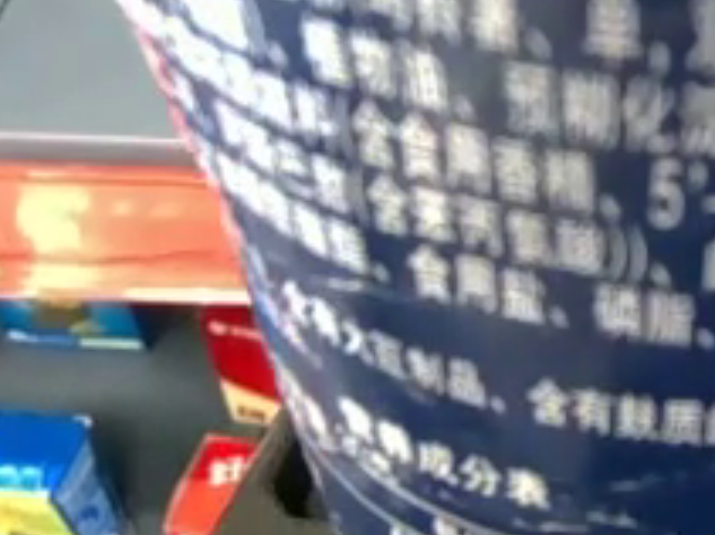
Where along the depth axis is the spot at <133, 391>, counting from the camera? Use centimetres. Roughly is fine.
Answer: Approximately 72 centimetres
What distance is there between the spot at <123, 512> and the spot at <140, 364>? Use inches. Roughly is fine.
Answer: Approximately 4 inches
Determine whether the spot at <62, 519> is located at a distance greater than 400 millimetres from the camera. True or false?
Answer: True
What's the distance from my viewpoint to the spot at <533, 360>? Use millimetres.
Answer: Approximately 49 millimetres
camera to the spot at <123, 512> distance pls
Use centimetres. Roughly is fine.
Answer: Approximately 68 centimetres
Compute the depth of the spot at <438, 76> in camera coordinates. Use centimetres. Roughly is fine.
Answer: Approximately 4 centimetres
